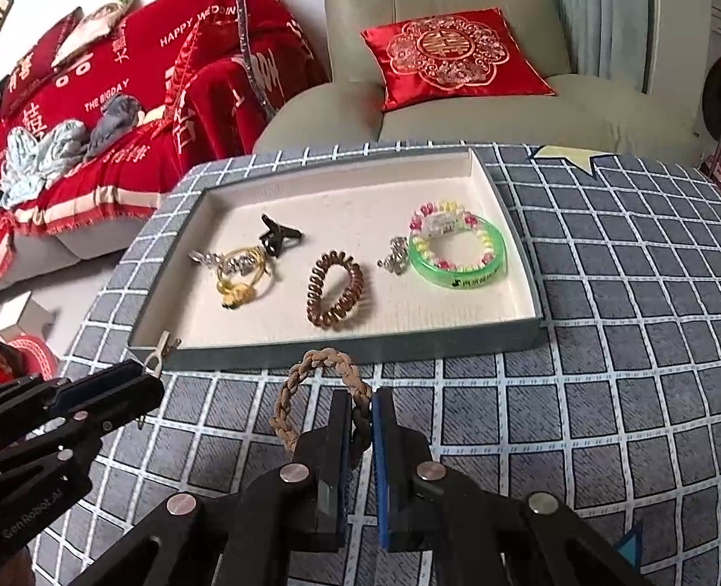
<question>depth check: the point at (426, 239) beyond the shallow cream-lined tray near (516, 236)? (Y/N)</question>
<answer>Y</answer>
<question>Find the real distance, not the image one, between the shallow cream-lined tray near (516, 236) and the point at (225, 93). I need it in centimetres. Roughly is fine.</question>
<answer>About 81 cm, straight-line.</answer>
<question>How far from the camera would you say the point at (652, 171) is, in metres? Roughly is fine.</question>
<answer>That's 0.33 m.</answer>
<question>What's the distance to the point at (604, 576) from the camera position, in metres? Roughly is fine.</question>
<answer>It's about 0.04 m away.</answer>
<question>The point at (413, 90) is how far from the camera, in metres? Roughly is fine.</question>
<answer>About 0.74 m from the camera.</answer>
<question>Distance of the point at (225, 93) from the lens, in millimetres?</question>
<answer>That's 751 mm.</answer>
